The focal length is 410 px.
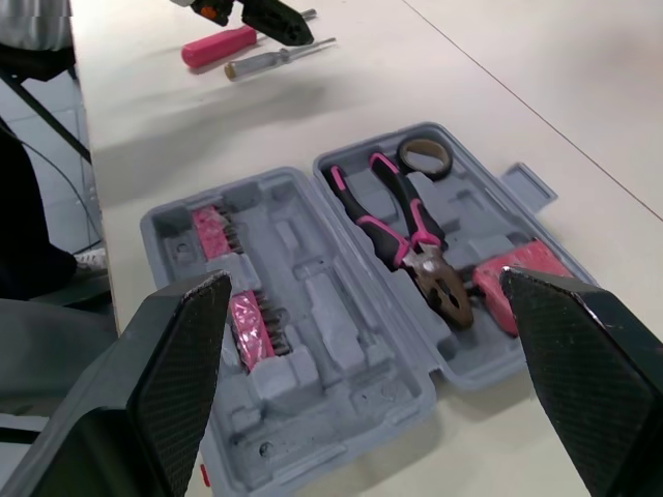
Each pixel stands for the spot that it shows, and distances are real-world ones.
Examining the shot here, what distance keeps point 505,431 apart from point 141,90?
0.433m

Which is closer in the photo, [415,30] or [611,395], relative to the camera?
[611,395]

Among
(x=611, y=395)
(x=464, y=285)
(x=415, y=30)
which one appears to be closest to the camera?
(x=611, y=395)

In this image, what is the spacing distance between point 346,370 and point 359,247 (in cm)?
8.1

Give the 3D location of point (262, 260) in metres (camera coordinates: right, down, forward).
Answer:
(-0.047, 0.006, 0.274)

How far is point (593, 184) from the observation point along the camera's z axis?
1.064 feet

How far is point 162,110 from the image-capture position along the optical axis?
1.279ft

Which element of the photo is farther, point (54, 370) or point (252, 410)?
point (54, 370)

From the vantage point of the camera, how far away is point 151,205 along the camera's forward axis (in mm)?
319

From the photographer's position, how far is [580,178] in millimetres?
329

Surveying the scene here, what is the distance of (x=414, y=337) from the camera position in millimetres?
232

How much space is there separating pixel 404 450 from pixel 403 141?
22.9cm

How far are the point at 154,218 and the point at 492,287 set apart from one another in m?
0.230

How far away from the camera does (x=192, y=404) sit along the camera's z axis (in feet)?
0.246

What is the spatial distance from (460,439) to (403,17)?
47.3 cm

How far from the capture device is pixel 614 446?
0.064 meters

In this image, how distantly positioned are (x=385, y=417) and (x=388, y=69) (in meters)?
0.350

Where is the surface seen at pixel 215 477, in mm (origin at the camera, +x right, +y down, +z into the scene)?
(-56, 109, 194)

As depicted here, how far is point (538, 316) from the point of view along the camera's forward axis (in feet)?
0.280

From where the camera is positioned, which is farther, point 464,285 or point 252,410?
point 464,285

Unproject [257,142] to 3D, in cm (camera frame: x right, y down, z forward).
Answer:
(-6.6, -9.6, 35.9)

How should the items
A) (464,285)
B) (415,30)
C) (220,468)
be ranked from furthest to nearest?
(415,30)
(464,285)
(220,468)

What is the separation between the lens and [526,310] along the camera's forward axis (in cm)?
9.0
